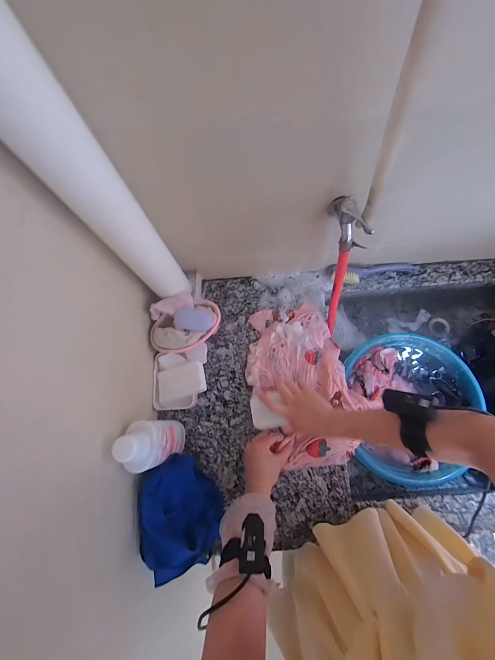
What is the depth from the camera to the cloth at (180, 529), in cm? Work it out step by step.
Edge pixels: (173, 454), (173, 579)
Actual size across the line of sight ~ 23.2 cm
Size in pixels = 579 - 454 = 125 px
Focal length ~ 280 px
Depth = focal length * actual size / size in pixels = 280 * 23.2 / 125 = 52.0 cm
